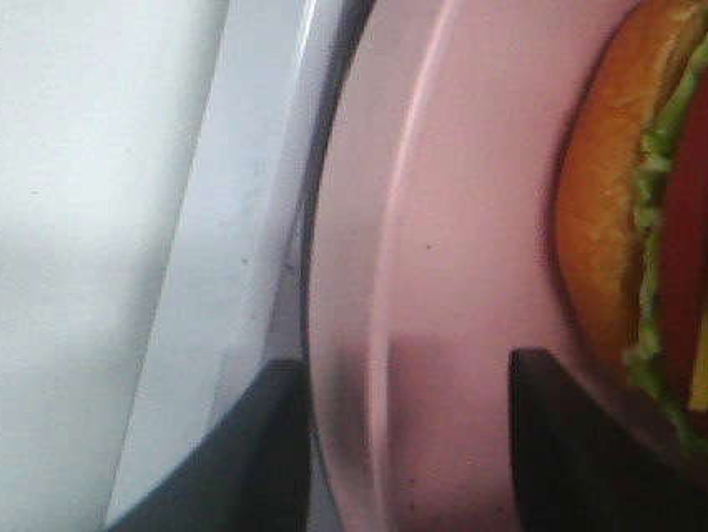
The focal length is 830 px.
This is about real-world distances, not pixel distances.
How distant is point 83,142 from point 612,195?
10.6cm

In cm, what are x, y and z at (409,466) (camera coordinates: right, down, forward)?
(1.1, 3.7, 16.0)

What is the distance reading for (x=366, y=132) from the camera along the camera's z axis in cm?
11.5

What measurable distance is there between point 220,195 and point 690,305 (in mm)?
87

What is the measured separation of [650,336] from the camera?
0.513ft

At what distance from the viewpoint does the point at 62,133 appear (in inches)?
6.64

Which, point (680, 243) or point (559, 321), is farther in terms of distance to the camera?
point (559, 321)

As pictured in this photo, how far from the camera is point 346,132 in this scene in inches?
4.76

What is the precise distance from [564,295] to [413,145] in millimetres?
91

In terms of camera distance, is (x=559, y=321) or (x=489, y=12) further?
(x=559, y=321)

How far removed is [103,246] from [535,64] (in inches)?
3.84

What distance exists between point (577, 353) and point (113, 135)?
11.3 cm

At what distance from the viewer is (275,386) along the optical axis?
0.364 feet

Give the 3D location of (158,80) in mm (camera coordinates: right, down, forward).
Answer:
(-42, -40, 178)

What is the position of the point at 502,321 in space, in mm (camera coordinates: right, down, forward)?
(31, 12, 174)

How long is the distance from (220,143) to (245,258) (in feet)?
0.082

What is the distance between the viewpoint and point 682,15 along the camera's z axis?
159 mm

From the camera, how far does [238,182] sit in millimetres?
147

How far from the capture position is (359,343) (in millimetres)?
112

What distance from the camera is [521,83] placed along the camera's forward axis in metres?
0.163
